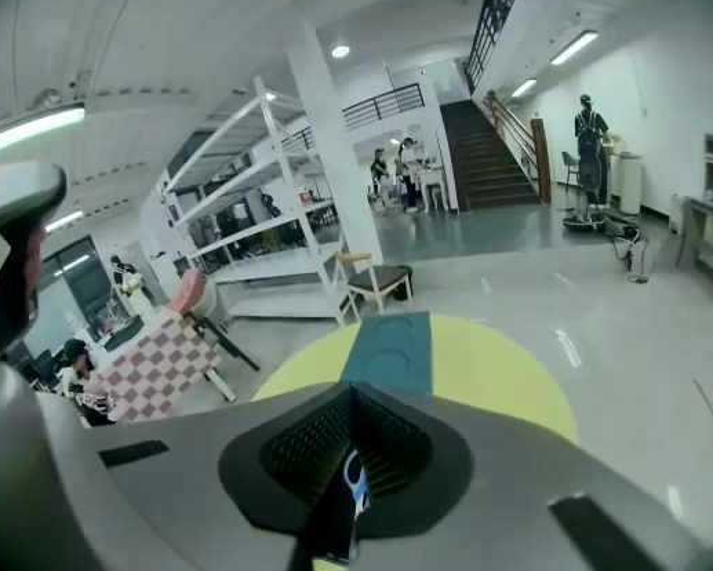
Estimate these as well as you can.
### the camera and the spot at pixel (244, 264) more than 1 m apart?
yes

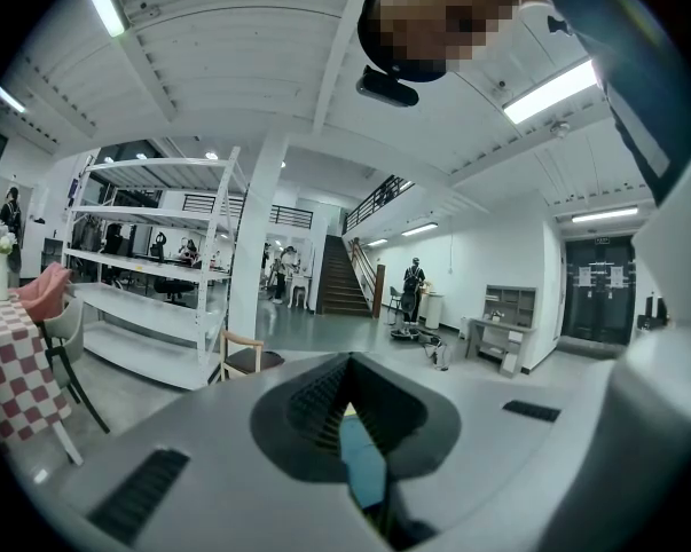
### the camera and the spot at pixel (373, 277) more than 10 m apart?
no

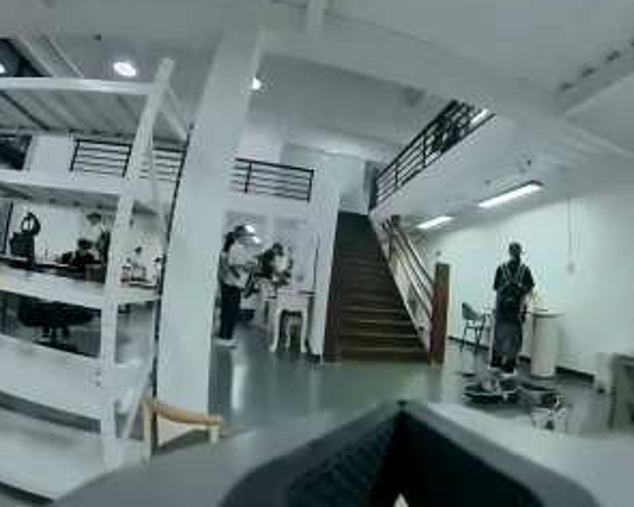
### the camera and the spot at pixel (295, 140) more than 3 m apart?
yes

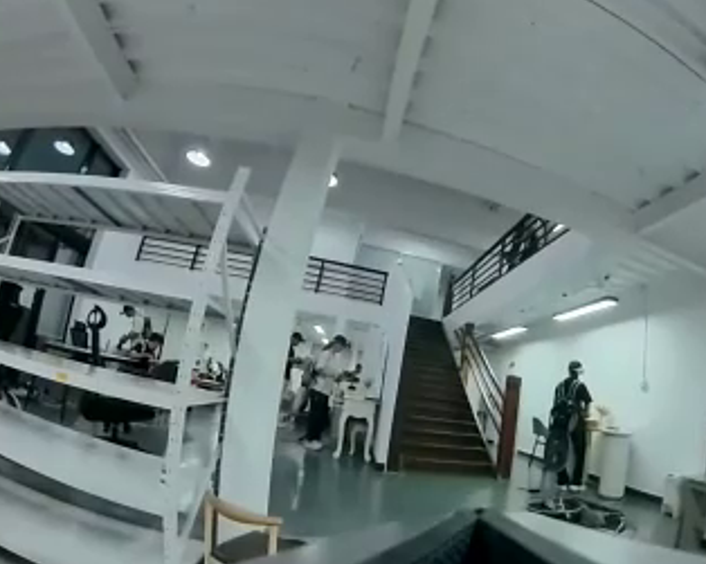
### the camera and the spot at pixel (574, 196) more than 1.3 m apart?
yes

